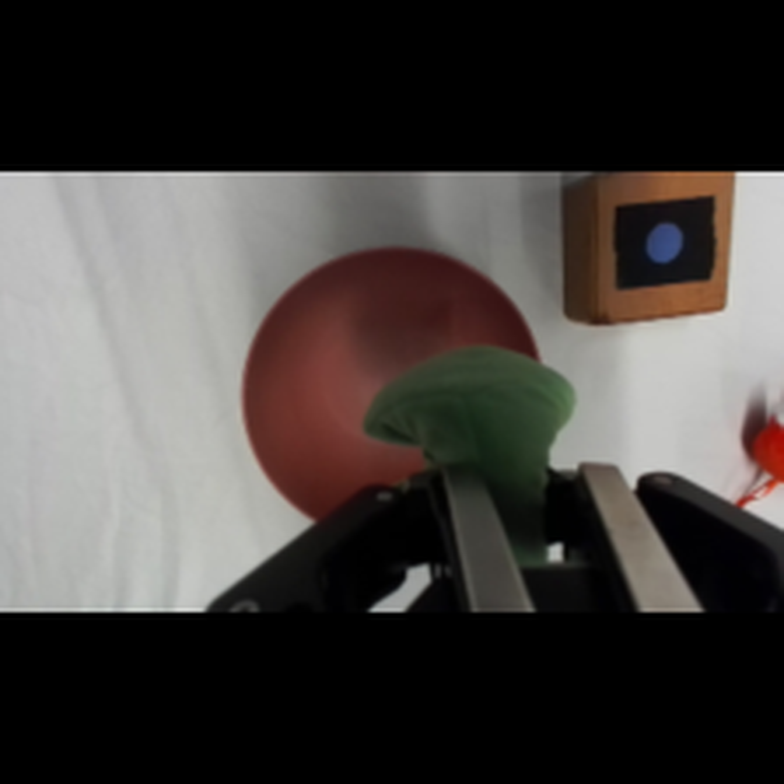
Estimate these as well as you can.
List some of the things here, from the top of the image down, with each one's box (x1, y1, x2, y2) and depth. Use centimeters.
1. brown wooden box: [564, 172, 735, 326], 26.1 cm
2. red object: [245, 248, 539, 518], 28.7 cm

